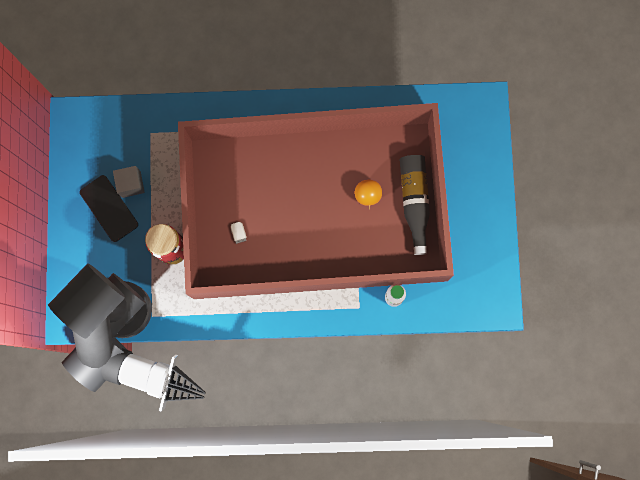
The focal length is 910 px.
What's the z-distance of the plug at (238,232) from the camera?
A: 2.15 metres
B: 4.69 metres
-> A
Between the phone at (108,208) and the bottle at (395,295), how far is it?
A: 0.36 metres
B: 0.72 metres
C: 0.18 metres
-> B
What depth would a depth sensor at the camera report for the phone at (108,208)?
A: 1.37 metres
B: 2.17 metres
-> B
how far away is the spot at pixel (393,153) from the plug at (238,232)
A: 0.69 metres
B: 0.42 metres
-> B
